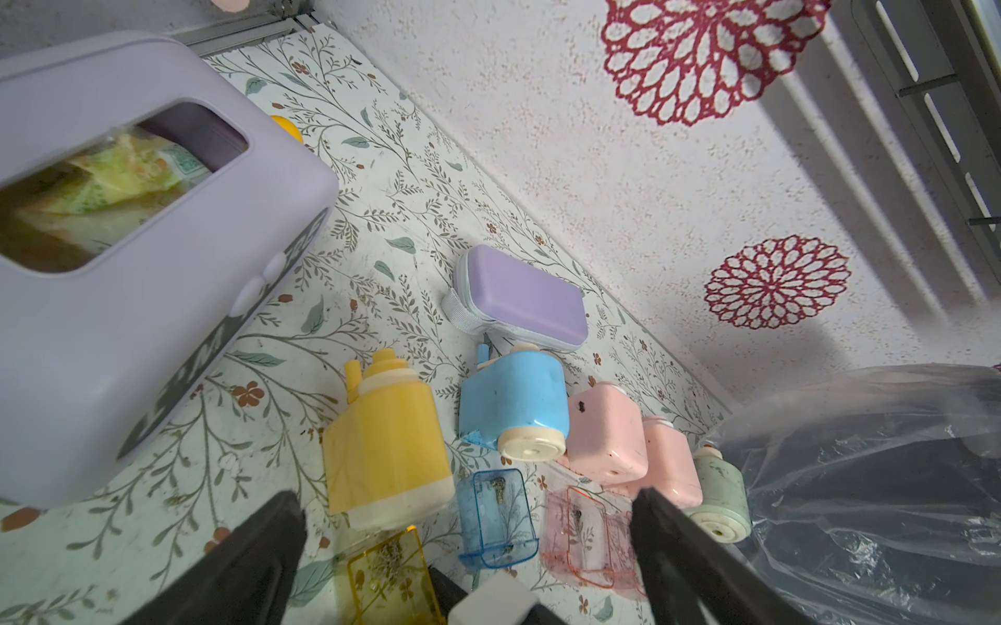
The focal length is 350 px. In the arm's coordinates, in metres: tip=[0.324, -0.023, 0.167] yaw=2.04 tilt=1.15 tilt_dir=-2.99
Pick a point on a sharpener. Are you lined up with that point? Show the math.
Sharpener: at (386, 443)
Going straight down, the gripper lands at: (361, 525)
Error right in the picture: about 0.002 m
Error up in the picture: about 0.031 m
Picture right, in the arm's axes = (cos(yaw), sin(yaw)) = (cos(2.04), sin(2.04)) = (-0.452, 0.892)
Picture up, in the arm's axes = (-sin(yaw), cos(yaw)) = (-0.892, -0.452)
Move = error right * picture right + error up * picture up = 0.002 * (-0.452, 0.892) + 0.031 * (-0.892, -0.452) = (-0.029, -0.012) m
New position = tip + move = (0.324, -0.023) + (-0.029, -0.012) = (0.295, -0.035) m
Length of the move = sqrt((-0.029)^2 + (-0.012)^2) = 0.031 m
Lined up (within 0.02 m)? 0.031 >= 0.02, so no
